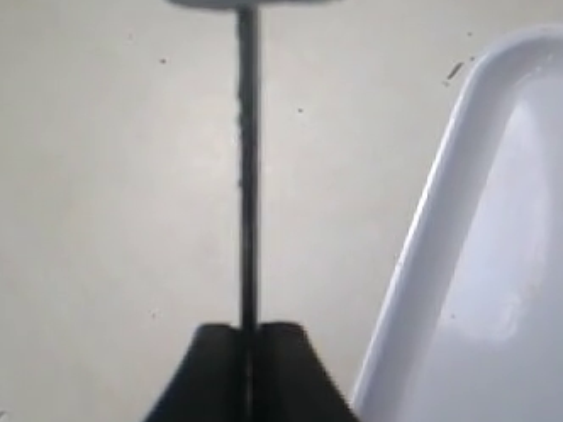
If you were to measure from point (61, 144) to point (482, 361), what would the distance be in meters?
0.234

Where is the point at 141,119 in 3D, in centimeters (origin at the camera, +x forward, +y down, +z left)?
(39.7, -4.4, 6.7)

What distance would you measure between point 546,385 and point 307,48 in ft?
0.566

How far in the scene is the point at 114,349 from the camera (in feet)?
1.181

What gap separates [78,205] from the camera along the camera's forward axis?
0.397m

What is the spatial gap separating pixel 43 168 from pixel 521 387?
252mm

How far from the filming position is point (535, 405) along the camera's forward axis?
0.278 m

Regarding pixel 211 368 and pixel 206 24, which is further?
pixel 206 24

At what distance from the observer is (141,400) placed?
0.345 m

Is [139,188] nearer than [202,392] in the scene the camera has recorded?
No

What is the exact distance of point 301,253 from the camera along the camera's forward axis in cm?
33.6

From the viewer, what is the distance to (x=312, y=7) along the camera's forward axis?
374mm

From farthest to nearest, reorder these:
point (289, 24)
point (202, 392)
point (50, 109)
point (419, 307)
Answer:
point (50, 109), point (289, 24), point (419, 307), point (202, 392)

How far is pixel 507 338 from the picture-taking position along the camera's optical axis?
28.9 cm

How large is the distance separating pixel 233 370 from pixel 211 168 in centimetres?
27.1

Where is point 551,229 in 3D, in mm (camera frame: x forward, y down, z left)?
(294, 6, -93)

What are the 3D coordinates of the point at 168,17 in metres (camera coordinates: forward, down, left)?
(0.412, -0.097, 0.056)

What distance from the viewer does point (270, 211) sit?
13.72 inches

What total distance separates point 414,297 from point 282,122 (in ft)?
0.327

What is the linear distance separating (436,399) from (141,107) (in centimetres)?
19.7

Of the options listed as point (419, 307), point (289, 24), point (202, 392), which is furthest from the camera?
point (289, 24)

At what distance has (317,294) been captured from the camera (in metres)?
0.326

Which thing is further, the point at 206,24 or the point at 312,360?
the point at 206,24
